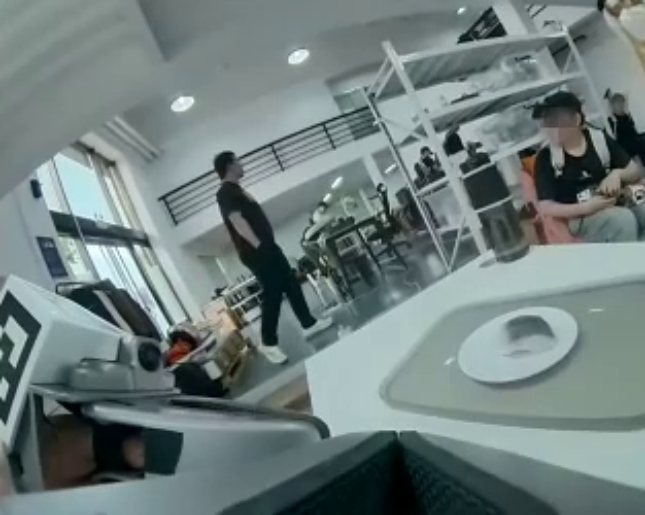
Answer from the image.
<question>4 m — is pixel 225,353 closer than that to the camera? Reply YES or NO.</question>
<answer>YES</answer>
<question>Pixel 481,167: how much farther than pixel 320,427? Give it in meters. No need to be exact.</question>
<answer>0.46 m</answer>
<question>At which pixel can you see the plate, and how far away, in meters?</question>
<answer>491,355, 0.34 m</answer>
